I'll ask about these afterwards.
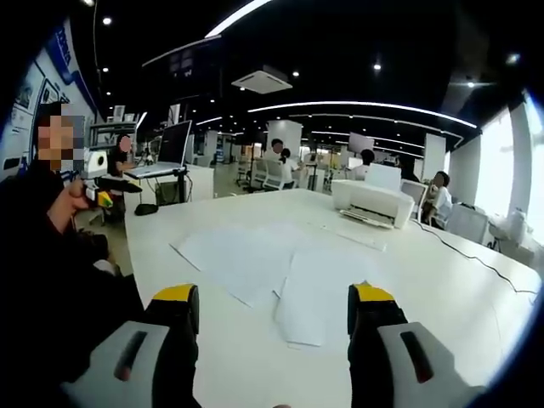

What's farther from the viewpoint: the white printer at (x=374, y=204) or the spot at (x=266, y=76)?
the spot at (x=266, y=76)

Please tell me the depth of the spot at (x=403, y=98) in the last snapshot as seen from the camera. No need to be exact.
8 ft

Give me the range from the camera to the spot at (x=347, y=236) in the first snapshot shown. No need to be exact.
2 ft

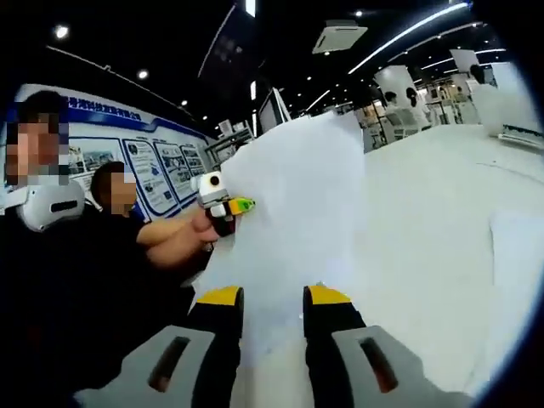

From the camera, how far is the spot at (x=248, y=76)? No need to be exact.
2 ft

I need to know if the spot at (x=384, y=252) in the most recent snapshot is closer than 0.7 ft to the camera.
yes

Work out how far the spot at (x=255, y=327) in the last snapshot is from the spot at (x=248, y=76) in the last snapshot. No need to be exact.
3 ft

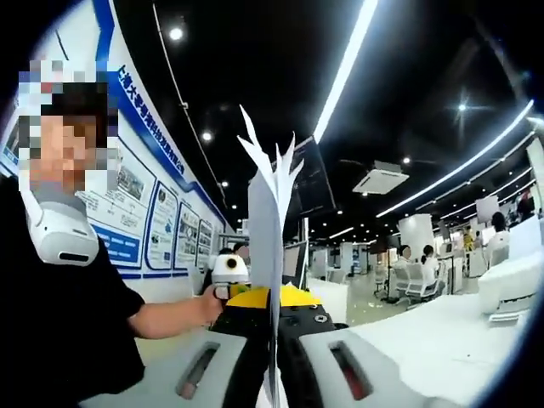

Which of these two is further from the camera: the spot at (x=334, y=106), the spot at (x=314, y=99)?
the spot at (x=314, y=99)

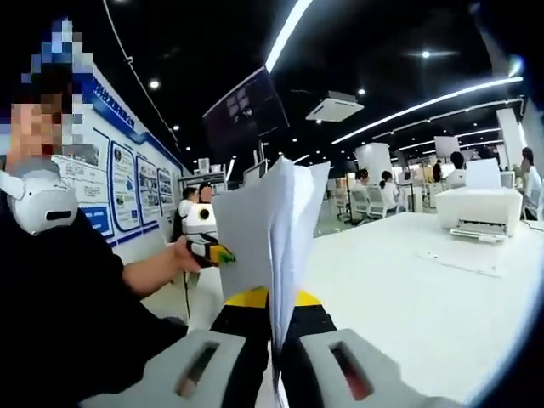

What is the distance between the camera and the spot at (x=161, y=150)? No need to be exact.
11 ft

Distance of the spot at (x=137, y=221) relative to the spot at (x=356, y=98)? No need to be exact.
14 ft

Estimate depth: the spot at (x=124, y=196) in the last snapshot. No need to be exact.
5 ft

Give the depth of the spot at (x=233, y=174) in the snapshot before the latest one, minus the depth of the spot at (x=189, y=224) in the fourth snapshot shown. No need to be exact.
11 ft

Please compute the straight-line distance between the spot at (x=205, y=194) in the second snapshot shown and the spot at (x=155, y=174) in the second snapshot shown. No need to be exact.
7 ft

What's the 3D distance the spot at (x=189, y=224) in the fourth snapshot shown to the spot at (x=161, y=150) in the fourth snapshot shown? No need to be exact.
13 ft

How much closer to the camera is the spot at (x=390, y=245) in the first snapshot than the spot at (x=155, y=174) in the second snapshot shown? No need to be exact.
5 ft

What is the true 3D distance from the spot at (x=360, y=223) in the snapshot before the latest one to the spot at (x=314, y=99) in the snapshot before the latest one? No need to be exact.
14 ft

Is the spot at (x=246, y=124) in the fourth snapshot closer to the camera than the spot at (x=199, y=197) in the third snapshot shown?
yes

